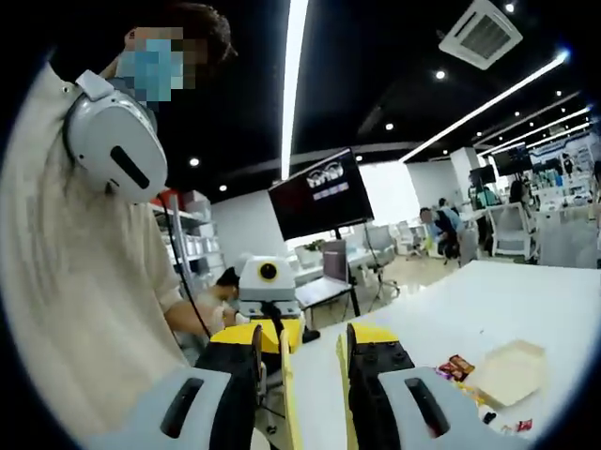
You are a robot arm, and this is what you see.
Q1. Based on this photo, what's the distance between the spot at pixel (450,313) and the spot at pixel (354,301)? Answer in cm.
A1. 63.2 centimeters.

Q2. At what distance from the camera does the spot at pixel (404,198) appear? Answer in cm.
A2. 503.8 centimeters.

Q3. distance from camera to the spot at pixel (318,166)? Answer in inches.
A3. 38.2 inches.

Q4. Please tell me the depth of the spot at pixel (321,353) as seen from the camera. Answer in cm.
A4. 61.0 centimeters.

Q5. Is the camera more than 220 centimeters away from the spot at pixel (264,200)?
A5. Yes.

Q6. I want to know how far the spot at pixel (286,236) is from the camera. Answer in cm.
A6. 122.9 centimeters.

